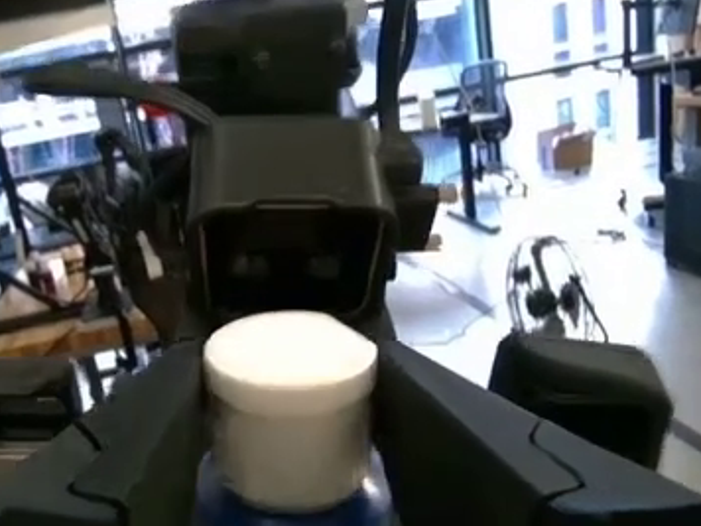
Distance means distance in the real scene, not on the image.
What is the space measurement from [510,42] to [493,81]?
0.312 metres

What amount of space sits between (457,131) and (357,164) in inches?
188.56

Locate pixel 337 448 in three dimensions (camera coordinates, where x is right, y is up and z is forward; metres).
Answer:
(-0.002, -0.027, 0.097)

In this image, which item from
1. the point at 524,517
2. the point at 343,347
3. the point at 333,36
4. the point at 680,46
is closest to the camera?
the point at 524,517

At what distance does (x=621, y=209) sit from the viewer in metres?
4.524

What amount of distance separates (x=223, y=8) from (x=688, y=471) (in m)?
2.268

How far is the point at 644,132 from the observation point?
510.2cm

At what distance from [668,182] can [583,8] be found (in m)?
2.160

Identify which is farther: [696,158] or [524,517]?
[696,158]

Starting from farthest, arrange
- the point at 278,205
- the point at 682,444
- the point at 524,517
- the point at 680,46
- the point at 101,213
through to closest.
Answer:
the point at 680,46, the point at 682,444, the point at 101,213, the point at 278,205, the point at 524,517

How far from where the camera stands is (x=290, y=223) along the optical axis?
152 mm

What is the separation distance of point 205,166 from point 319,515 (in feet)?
0.291

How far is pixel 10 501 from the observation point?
54mm

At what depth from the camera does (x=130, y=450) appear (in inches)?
2.60

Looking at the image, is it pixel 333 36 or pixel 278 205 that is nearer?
pixel 278 205

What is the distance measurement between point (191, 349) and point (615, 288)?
3.577 metres

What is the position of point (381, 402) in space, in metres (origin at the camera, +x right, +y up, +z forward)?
(0.004, -0.021, 0.100)

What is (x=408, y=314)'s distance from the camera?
338.3cm

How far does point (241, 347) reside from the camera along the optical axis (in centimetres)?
10.0

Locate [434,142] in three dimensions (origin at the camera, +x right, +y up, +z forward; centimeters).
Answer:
(59.0, 88.1, 487.8)

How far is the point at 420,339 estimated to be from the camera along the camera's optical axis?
308.8 centimetres

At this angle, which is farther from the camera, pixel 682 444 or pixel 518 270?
pixel 518 270

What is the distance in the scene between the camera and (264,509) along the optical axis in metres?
0.098
